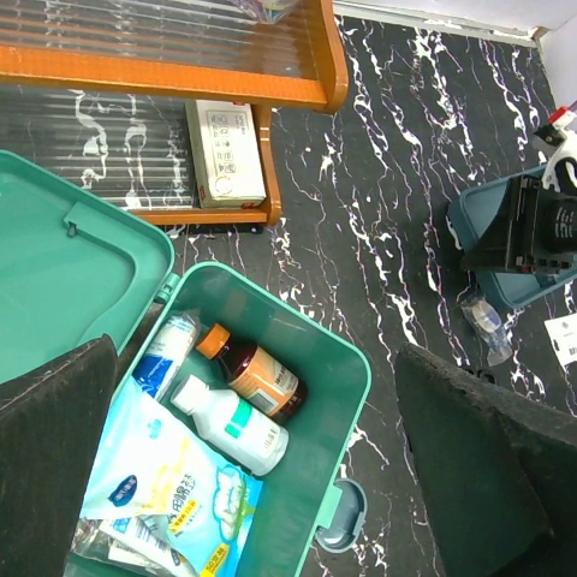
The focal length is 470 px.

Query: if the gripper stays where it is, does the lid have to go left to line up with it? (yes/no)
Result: no
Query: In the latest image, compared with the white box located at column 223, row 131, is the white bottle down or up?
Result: down
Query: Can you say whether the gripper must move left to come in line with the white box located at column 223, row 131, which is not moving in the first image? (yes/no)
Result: yes
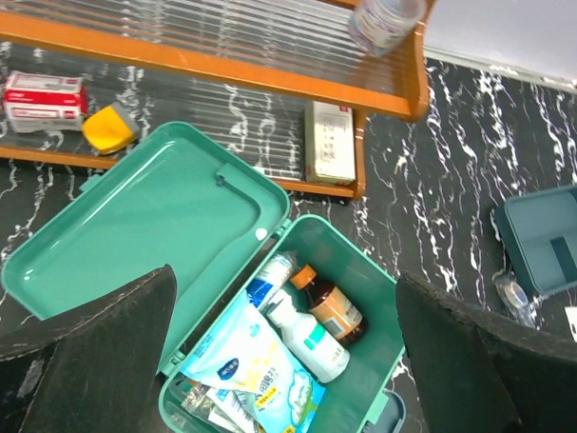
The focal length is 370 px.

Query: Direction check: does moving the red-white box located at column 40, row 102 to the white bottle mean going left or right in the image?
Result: right
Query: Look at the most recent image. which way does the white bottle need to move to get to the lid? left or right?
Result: left
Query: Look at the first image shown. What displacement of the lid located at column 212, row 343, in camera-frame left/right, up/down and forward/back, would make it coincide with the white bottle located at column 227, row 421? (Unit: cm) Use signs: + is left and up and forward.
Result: -1.4, -6.0, -2.2
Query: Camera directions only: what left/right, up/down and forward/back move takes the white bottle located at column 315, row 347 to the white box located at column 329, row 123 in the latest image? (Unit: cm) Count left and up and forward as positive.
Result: -2.5, 26.3, 8.6
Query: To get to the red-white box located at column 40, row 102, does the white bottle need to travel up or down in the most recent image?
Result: up
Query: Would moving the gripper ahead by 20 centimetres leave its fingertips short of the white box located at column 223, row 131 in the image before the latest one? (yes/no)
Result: yes
